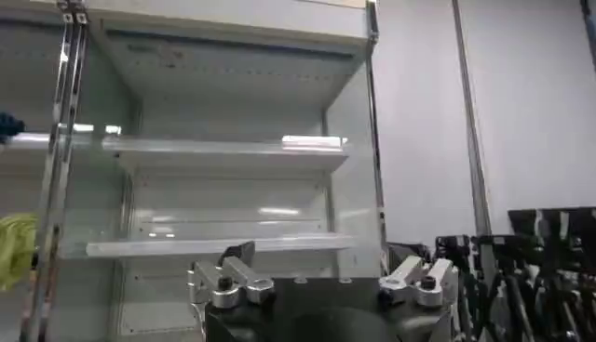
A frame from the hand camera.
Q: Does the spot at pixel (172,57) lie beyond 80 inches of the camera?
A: no
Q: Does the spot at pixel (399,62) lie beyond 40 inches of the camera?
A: yes
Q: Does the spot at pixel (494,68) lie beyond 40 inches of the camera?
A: yes
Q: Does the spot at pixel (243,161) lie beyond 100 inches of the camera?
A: no
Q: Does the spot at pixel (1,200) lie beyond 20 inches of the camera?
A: yes
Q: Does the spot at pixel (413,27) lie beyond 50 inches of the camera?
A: yes
